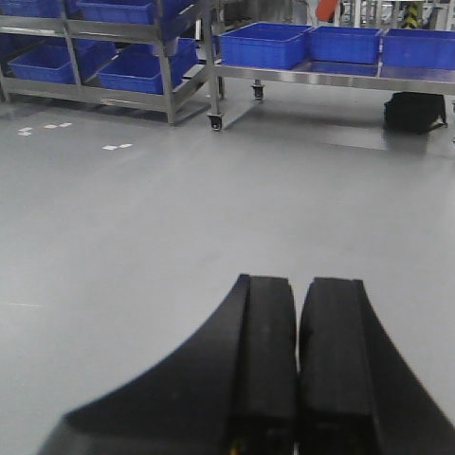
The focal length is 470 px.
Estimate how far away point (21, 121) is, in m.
2.888
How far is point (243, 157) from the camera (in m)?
2.450
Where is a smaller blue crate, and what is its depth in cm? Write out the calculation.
Location: (262, 45)
Edge pixels: (221, 42), (307, 48)
Apparent size = √((307 - 221)² + (48 - 42)²) = 86 px
Real size ≈ 50.6 cm
Depth = focal length · real size / apparent size = 470 · 50.6 / 86 = 276.5 cm
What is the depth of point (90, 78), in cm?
297.6
